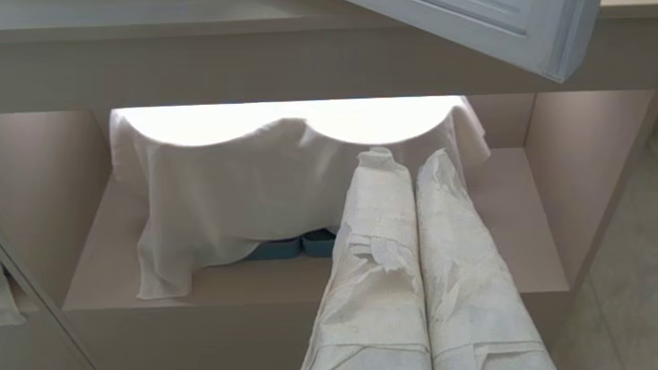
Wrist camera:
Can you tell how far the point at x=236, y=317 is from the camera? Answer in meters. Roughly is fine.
Estimated at 0.96 m.
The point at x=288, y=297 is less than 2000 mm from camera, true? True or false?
True.
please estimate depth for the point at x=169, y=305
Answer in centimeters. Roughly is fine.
94 cm from the camera.
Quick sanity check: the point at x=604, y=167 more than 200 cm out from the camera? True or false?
False.
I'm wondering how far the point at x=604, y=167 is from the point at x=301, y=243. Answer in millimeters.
Somewhere around 483 mm.
